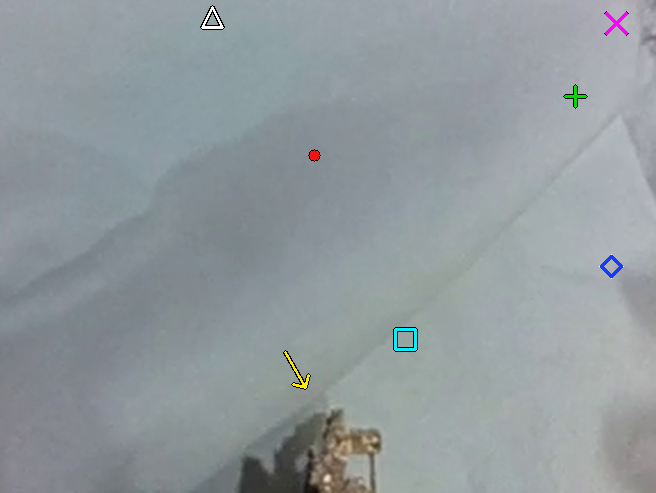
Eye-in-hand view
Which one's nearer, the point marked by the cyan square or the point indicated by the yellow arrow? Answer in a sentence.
Depth-wise, of the point marked by the cyan square and the point indicated by the yellow arrow, the nearer is the point indicated by the yellow arrow.
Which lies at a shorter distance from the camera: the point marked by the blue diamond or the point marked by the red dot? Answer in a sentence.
Between the point marked by the blue diamond and the point marked by the red dot, the one that comes first in depth is the point marked by the red dot.
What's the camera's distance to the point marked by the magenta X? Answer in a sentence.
In camera coordinates, the point marked by the magenta X has a depth of 0.15m.
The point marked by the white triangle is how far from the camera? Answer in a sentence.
Along the camera's viewing axis, the point marked by the white triangle is 0.11m out.
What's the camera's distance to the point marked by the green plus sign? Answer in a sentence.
The z-distance from the camera to the point marked by the green plus sign is 0.14m.
